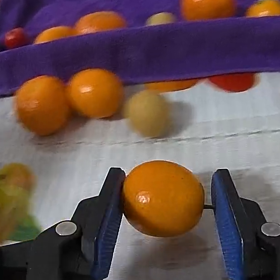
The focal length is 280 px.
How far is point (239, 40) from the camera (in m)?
0.176
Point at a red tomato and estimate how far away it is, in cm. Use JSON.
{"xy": [15, 36], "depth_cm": 24.9}
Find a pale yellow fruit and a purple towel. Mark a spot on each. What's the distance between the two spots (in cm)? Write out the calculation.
Pale yellow fruit: at (147, 113), depth ~ 15.3 cm
Purple towel: at (163, 56), depth ~ 18.7 cm
Offset across the image ~ 3.8 cm
Depth offset = 18.7 - 15.3 = 3.4 cm
Straight-line distance = sqrt(offset across the image**2 + depth offset**2) = sqrt(3.8**2 + 3.4**2) = 5.1 cm
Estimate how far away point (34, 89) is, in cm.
16.4
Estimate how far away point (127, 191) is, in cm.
10.3
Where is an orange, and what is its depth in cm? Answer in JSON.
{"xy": [163, 197], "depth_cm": 9.8}
